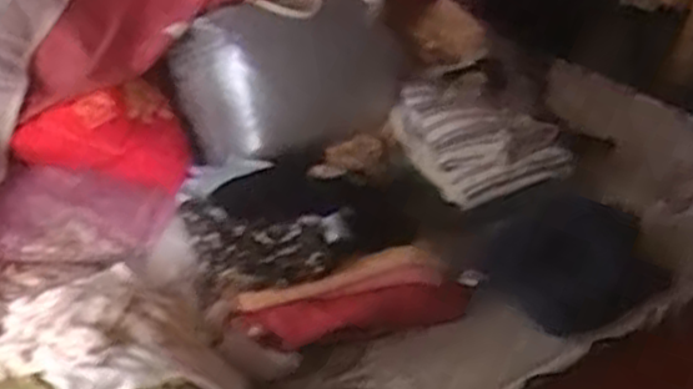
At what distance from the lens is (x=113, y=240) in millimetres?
1415

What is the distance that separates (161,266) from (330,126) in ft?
1.22

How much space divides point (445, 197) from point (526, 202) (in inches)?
5.09

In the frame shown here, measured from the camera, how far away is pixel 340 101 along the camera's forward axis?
151.2 centimetres

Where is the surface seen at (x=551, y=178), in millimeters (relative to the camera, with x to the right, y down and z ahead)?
(315, -24, 1432)

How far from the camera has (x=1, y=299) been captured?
129.8 cm

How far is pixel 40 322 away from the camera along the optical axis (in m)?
1.13

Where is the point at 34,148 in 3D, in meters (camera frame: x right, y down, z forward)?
(-0.476, -0.070, 1.355)

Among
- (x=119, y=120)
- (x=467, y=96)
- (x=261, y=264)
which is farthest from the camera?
(x=467, y=96)

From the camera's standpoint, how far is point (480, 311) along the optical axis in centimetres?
132.3

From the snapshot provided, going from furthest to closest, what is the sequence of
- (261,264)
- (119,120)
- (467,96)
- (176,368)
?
(467,96), (119,120), (261,264), (176,368)

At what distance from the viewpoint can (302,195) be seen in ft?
4.81

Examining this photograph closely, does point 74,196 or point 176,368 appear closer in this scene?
point 176,368

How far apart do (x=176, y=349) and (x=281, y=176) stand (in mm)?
429

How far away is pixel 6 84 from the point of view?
1317 mm

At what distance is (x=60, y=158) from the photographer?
1370 mm

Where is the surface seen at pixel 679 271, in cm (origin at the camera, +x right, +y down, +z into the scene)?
(52.6, 12.2, 148.4)

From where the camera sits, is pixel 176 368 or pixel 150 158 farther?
pixel 150 158

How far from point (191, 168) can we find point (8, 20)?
363mm

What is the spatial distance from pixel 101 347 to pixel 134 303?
0.10 meters

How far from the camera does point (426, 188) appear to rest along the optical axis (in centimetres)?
148.8

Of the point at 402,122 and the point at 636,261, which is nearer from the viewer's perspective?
the point at 636,261

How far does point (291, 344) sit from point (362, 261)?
6.09 inches
